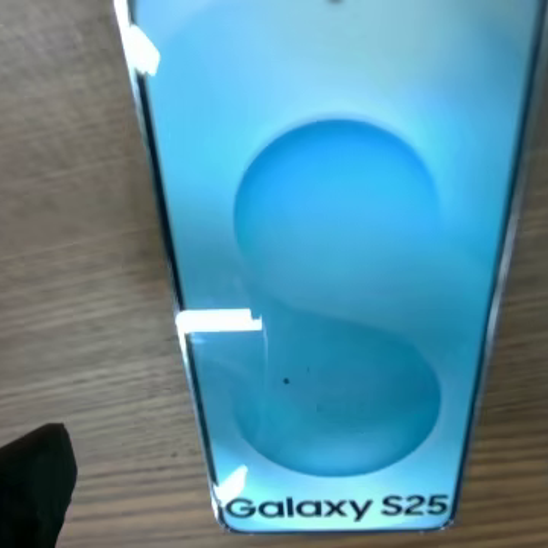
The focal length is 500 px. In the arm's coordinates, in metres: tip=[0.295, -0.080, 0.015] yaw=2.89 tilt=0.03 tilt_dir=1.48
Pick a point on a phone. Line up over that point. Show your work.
Phone: at (332, 108)
Where the gripper would land: (314, 378)
Error right in the picture ≈ 0.003 m
Error up in the picture ≈ 0.060 m
Picture right, in the arm's axes = (cos(yaw), sin(yaw)) = (cos(2.89), sin(2.89)) = (-0.969, 0.249)
Picture up, in the arm's axes = (-sin(yaw), cos(yaw)) = (-0.249, -0.969)
Move = error right · picture right + error up · picture up = 0.003 · (-0.969, 0.249) + 0.060 · (-0.249, -0.969) = (-0.018, -0.057) m
Goal = tip + move = (0.295, -0.080) + (-0.018, -0.057) = (0.277, -0.137) m
Distance to move = √((-0.018)² + (-0.057)²) = 0.060 m
Lined up to begin with (within 0.02 m)? 0.060 ≥ 0.02, so no
